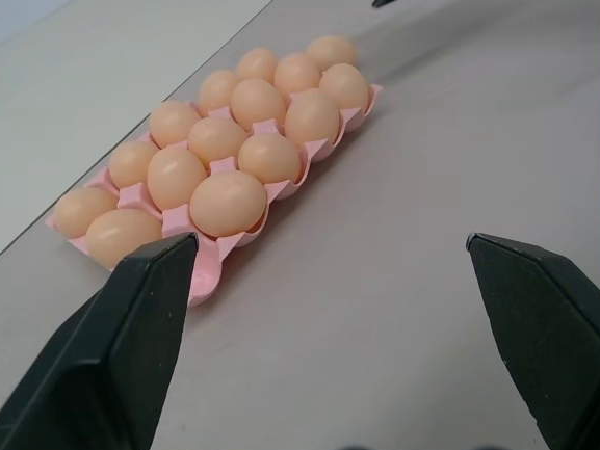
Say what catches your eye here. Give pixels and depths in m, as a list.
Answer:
- carton (204,276): 0.236 m

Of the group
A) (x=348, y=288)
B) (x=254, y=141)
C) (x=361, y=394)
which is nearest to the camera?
(x=361, y=394)

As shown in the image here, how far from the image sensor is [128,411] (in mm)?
64

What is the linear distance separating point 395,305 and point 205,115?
0.229 meters

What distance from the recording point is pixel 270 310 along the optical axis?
229 mm

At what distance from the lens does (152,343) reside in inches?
2.79

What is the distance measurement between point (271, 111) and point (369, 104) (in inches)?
2.95

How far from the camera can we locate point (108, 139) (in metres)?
0.392

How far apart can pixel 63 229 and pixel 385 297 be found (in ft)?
0.712

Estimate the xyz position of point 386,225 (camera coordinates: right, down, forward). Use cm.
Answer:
(5.3, 0.0, 25.3)

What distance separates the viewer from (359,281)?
0.231 meters

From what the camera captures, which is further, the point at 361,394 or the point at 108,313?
the point at 361,394

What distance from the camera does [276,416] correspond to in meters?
0.190

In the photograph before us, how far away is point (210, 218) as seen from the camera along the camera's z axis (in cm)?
25.3

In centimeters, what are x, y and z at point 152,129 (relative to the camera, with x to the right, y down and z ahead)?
(-11.9, -7.7, 32.6)

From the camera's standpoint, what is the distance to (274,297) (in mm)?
233

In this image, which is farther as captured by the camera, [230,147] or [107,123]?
[107,123]

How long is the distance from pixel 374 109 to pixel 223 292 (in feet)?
0.640
